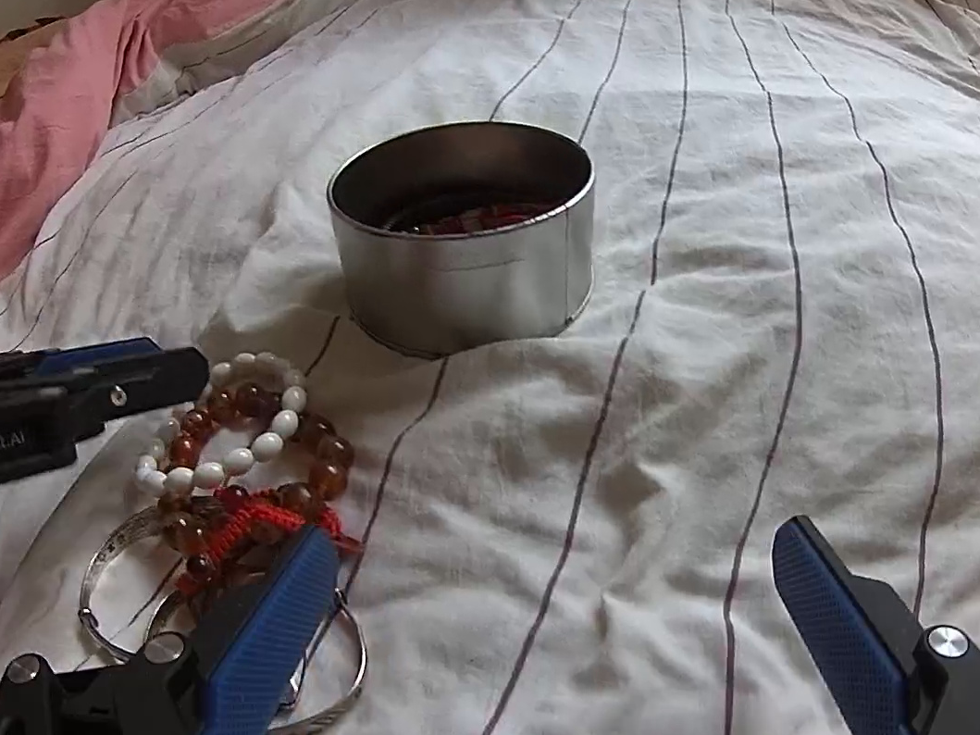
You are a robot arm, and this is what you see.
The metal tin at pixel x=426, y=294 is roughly 8.5 cm across.
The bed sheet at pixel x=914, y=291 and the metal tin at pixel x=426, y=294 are 17.4 cm apart.
